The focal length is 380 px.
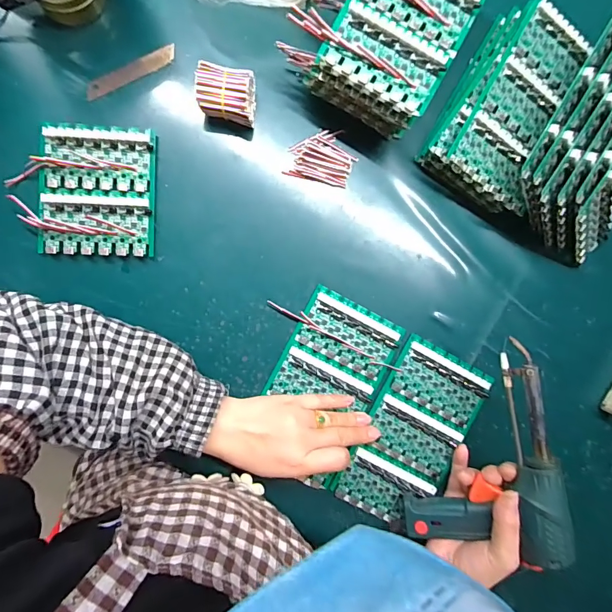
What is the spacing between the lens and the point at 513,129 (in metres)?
0.39

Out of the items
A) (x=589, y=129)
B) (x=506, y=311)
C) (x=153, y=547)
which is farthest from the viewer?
(x=506, y=311)

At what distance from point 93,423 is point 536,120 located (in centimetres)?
49.9

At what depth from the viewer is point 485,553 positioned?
0.34 meters

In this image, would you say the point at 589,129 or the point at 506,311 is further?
the point at 506,311

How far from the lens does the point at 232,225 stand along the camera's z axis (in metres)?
0.39

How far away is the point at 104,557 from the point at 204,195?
30.8cm

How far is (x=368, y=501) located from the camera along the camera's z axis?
404mm

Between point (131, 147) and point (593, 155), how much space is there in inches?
17.10

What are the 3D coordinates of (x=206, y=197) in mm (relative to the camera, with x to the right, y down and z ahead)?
(-101, -110, 390)

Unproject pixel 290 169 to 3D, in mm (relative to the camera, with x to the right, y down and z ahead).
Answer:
(-16, -142, 400)

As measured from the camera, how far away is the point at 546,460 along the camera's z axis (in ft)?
1.10

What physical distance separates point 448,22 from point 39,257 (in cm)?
43.6

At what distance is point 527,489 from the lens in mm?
341

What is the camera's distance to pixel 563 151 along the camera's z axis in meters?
0.35

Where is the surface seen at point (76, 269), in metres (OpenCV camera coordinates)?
(-0.223, -0.035, 0.375)

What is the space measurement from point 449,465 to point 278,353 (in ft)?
0.71

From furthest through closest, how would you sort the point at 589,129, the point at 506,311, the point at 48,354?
the point at 506,311
the point at 589,129
the point at 48,354

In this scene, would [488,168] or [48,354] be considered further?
[488,168]

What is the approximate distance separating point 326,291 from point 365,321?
0.05 m

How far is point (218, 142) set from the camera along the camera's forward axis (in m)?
0.40

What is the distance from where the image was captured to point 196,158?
0.39 metres

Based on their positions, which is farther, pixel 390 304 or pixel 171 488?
pixel 390 304
